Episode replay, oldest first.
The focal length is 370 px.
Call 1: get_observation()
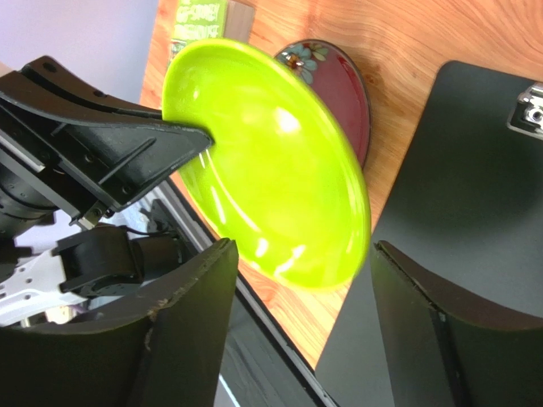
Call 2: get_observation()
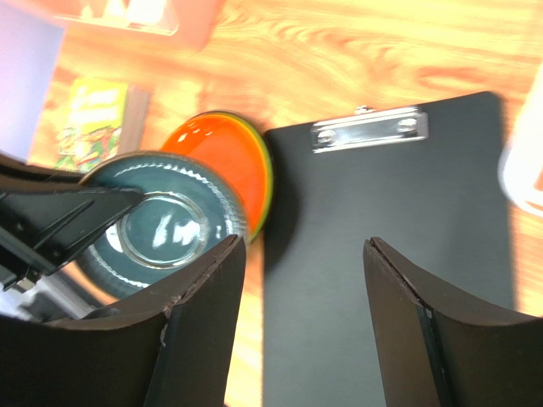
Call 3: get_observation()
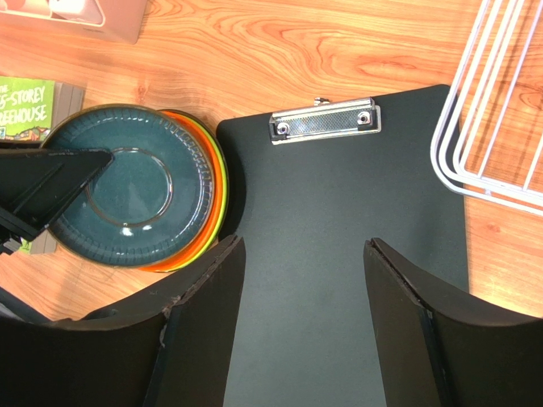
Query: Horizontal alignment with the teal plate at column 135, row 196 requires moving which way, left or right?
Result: left
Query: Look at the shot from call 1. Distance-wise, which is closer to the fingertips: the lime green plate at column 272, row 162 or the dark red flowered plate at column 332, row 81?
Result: the lime green plate
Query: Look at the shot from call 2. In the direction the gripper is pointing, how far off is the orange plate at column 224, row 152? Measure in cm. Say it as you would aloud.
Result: twenty centimetres
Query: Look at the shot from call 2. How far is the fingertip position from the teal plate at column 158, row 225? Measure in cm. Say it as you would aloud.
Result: seventeen centimetres
